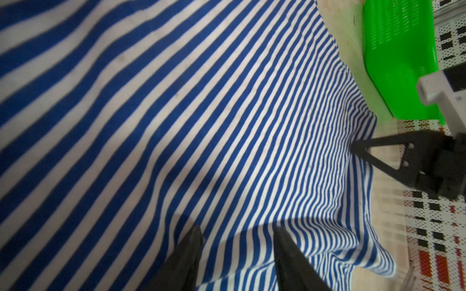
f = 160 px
Does the green basket at (400, 53) lie left or right of the jaws?
[A] right
[B] left
A
Please tell me if, in the camera image, the end effector must shift up or down to be aimed at the striped cloth at (183, 113).
[A] down
[B] up
B
find the forward offset of the green basket at (400, 53) from the fingertips along the gripper's axis
[A] 27.8cm
[B] 19.8cm
[C] 54.9cm
[D] 39.1cm
A
